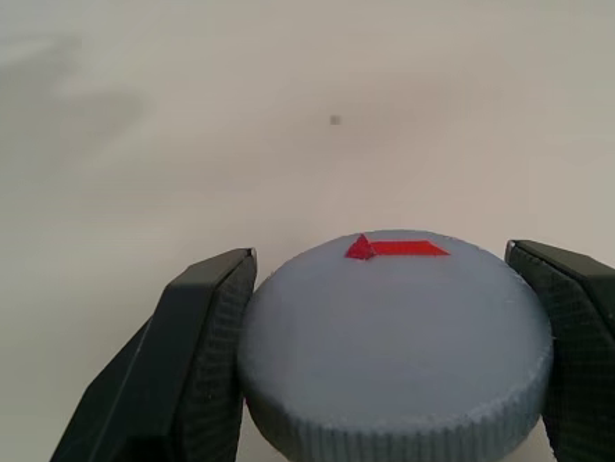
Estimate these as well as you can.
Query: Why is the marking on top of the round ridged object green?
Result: The marking on top of it is actually red, not green.
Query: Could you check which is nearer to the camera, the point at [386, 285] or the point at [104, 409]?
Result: The point at [104, 409]
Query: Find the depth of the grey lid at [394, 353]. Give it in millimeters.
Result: 73mm
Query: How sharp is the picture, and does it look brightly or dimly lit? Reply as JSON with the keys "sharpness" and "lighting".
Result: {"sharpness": "somewhat soft", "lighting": "dim"}
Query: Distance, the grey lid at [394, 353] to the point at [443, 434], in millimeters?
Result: 13mm
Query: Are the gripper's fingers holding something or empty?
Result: Holding something
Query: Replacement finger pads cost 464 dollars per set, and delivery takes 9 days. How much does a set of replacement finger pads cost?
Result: A set of replacement finger pads costs 464 dollars.
